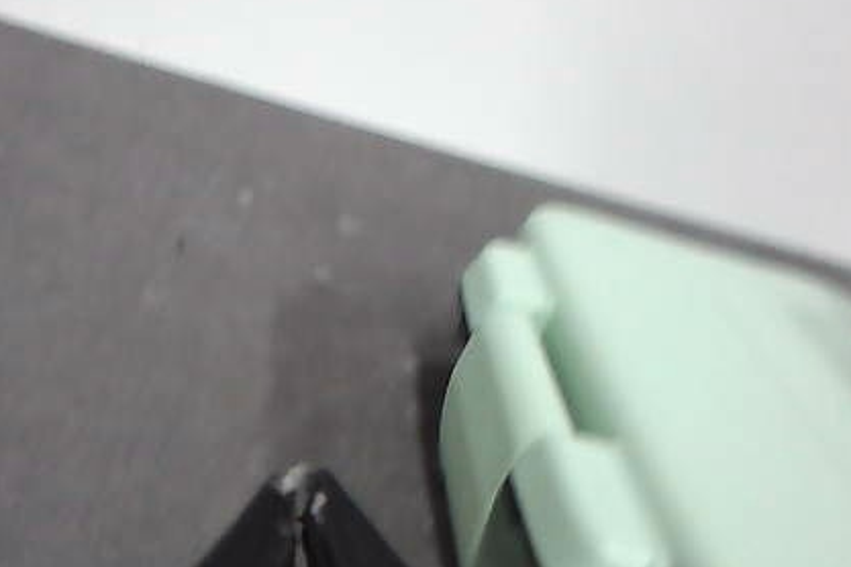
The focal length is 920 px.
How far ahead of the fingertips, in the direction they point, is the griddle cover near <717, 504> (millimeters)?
105
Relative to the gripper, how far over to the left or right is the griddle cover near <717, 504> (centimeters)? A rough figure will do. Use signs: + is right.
11
